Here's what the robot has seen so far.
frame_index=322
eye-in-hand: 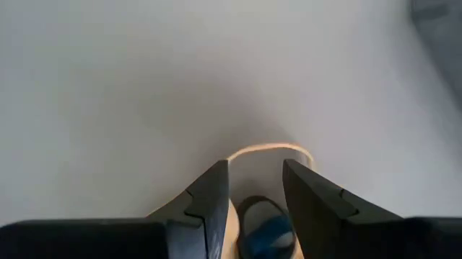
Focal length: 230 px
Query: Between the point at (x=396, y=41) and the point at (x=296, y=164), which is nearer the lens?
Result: the point at (x=296, y=164)
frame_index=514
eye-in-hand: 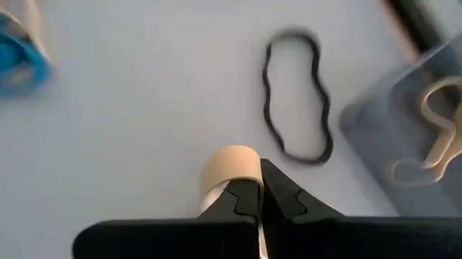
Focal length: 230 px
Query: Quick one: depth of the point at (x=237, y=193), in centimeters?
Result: 7.2 cm
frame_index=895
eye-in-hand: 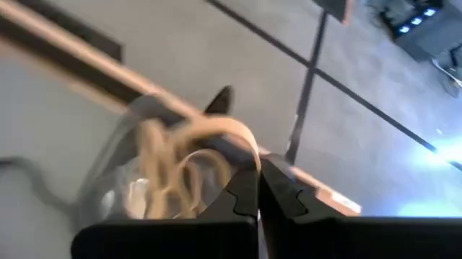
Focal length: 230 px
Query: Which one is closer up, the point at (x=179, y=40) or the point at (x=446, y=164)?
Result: the point at (x=179, y=40)
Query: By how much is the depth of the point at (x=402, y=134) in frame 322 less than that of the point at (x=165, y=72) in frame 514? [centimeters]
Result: 9.4 cm
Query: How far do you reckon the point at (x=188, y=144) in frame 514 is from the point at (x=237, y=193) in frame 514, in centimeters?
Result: 17.1 cm
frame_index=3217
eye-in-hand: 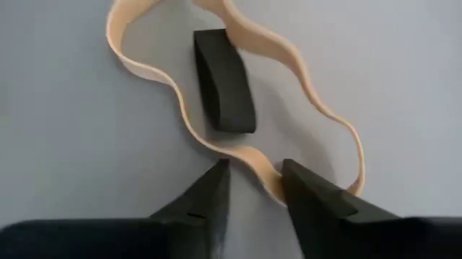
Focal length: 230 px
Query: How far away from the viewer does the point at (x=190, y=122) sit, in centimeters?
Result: 11.1 cm
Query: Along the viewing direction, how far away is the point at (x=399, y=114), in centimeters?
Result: 12.3 cm
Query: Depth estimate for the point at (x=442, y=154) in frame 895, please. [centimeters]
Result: 216.1 cm
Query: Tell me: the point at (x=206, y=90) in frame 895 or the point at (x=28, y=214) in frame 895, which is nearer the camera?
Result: the point at (x=28, y=214) in frame 895
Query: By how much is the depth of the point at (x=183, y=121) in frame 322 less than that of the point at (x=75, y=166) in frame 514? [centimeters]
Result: 9.3 cm
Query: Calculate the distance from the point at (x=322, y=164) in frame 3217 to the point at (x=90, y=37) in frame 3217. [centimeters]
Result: 13.2 cm
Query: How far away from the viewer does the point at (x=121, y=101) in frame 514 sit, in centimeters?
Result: 23.5 cm
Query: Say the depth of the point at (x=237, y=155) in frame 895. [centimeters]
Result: 33.2 cm
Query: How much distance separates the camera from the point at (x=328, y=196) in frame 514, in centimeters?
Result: 24.4 cm
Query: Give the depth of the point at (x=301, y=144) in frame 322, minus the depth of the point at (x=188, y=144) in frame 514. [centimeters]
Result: -9.5 cm
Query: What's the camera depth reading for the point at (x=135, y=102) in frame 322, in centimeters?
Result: 12.6 cm
